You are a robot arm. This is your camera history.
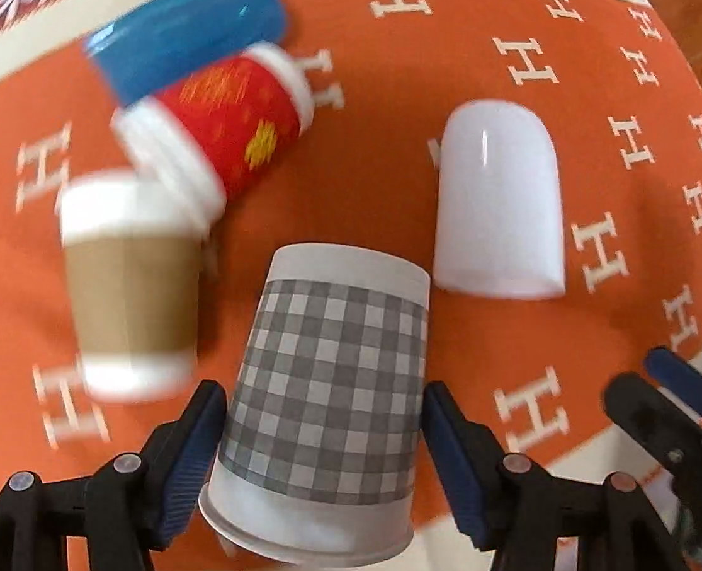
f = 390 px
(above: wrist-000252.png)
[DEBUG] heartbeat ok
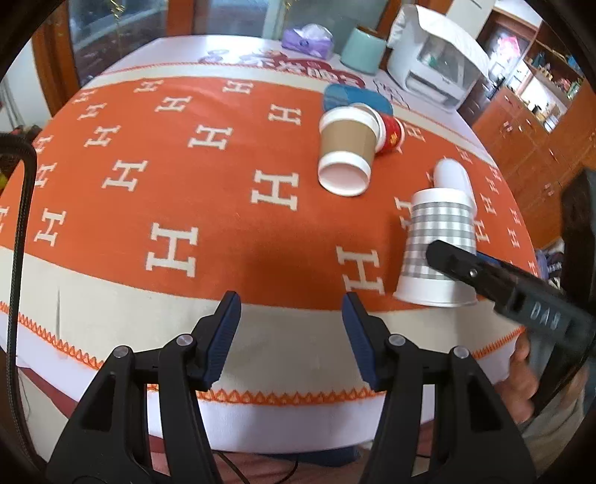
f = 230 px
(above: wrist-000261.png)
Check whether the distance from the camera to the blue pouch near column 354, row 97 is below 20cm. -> No
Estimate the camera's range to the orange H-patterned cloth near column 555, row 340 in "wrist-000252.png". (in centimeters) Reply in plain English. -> The estimated depth of the orange H-patterned cloth near column 555, row 340 in "wrist-000252.png" from the camera is 21.5cm.
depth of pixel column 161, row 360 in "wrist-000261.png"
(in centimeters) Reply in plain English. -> Measured from the camera, pixel column 161, row 360 in "wrist-000261.png" is 6.1cm away.
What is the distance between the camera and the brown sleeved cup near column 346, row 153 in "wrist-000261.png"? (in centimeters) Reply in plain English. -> The distance between the lens and the brown sleeved cup near column 346, row 153 in "wrist-000261.png" is 20.9cm.
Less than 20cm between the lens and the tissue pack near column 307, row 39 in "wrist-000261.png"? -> No
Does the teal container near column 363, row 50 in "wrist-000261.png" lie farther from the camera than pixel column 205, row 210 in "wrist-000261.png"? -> Yes
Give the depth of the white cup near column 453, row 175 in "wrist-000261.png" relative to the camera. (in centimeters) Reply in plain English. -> The z-distance from the camera to the white cup near column 453, row 175 in "wrist-000261.png" is 25.7cm.
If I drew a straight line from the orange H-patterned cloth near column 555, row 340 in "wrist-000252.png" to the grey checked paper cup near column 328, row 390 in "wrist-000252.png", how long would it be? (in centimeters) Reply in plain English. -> A string stretched from the orange H-patterned cloth near column 555, row 340 in "wrist-000252.png" to the grey checked paper cup near column 328, row 390 in "wrist-000252.png" would measure 17.9cm.
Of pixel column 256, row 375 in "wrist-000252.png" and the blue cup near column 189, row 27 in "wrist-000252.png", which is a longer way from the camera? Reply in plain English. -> For pixel column 256, row 375 in "wrist-000252.png" versus the blue cup near column 189, row 27 in "wrist-000252.png", the deeper object is the blue cup near column 189, row 27 in "wrist-000252.png".
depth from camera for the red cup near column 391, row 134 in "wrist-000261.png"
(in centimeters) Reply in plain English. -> Seen from the camera, the red cup near column 391, row 134 in "wrist-000261.png" lies at a depth of 26.2cm.
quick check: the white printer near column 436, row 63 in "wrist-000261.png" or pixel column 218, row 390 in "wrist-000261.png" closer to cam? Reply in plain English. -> Of the white printer near column 436, row 63 in "wrist-000261.png" and pixel column 218, row 390 in "wrist-000261.png", the one in front from the camera's view is pixel column 218, row 390 in "wrist-000261.png".
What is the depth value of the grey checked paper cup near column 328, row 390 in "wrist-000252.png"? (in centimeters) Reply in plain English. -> From where the picture was taken, the grey checked paper cup near column 328, row 390 in "wrist-000252.png" is about 9.5cm away.
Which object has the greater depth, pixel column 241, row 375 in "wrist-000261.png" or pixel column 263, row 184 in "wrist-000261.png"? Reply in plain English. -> Of pixel column 241, row 375 in "wrist-000261.png" and pixel column 263, row 184 in "wrist-000261.png", the more distant from the viewpoint is pixel column 263, row 184 in "wrist-000261.png".
